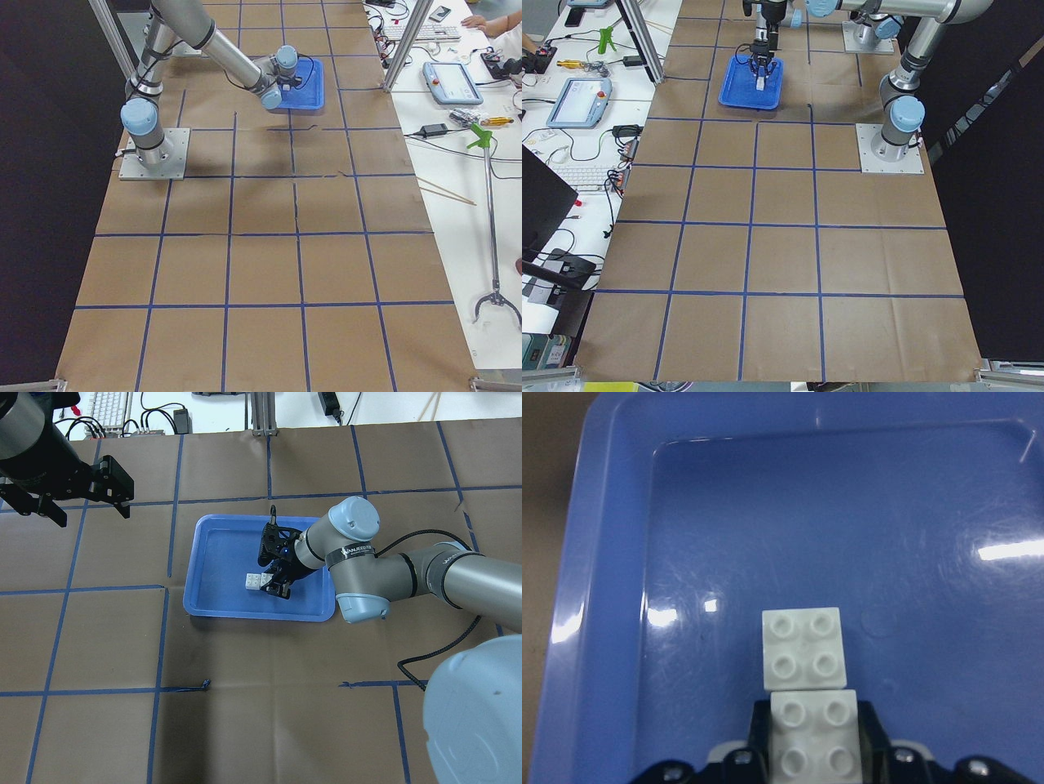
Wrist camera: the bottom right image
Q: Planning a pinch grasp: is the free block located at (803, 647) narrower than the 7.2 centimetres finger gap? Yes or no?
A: yes
